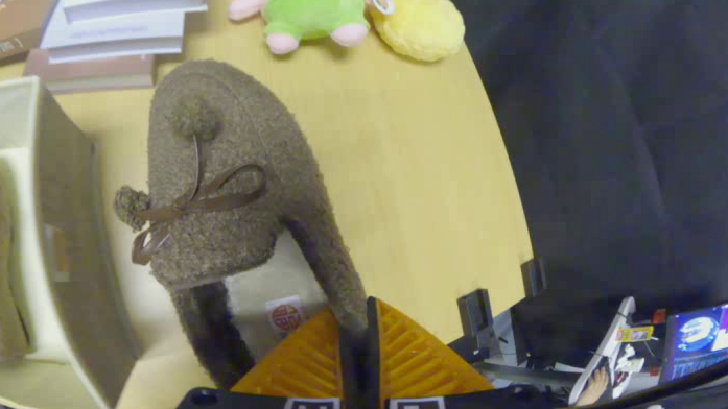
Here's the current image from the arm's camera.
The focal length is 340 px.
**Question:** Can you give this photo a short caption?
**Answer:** Gripper at a fuzzy slipper on a table

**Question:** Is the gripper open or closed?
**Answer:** Closed, or nearly so

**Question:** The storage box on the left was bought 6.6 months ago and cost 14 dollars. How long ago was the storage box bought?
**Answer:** The storage box was bought 6.6 months ago.

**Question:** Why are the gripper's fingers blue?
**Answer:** They're orange, not blue

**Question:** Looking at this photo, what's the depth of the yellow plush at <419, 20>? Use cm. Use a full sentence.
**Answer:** The estimated depth of the yellow plush at <419, 20> from the camera is 45.6 centimeters.

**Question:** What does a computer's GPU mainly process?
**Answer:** Graphics and parallel calculations

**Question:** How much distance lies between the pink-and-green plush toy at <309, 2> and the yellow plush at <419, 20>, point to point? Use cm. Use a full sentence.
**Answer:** Taking depth into account, the pink-and-green plush toy at <309, 2> and the yellow plush at <419, 20> are 19.4 centimeters apart.

